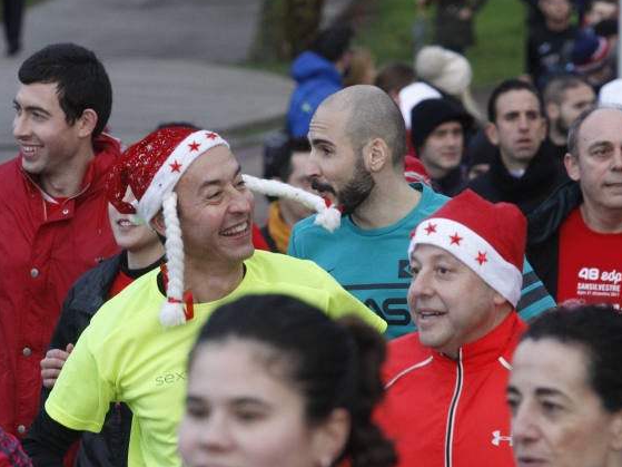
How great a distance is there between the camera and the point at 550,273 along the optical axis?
279 inches

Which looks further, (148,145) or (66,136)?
(66,136)

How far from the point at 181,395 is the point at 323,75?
832 centimetres

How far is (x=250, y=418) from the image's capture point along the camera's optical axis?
325cm

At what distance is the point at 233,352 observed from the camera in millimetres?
3309

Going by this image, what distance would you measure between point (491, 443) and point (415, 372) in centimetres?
35

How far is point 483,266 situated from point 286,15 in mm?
19826

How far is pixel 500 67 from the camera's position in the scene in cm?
2538

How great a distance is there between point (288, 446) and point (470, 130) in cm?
866

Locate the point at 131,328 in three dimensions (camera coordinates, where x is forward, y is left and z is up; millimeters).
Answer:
(5117, 509, -269)

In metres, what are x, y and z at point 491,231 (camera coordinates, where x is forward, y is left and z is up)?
(5.26, -0.52, 0.01)

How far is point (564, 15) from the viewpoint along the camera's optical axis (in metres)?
18.7

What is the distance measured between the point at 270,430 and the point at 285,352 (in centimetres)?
15

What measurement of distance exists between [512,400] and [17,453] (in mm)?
1488

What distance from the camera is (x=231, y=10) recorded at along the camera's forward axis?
3016cm

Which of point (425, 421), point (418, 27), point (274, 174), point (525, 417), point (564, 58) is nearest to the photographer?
point (525, 417)

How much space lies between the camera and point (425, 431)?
15.9ft

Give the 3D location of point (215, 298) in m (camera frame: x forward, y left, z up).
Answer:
(5.19, 0.27, -0.19)

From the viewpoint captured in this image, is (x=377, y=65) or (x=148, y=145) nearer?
(x=148, y=145)

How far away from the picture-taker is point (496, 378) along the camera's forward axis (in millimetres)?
4983

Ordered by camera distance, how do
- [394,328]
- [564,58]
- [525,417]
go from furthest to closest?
1. [564,58]
2. [394,328]
3. [525,417]

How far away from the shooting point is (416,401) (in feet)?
16.2
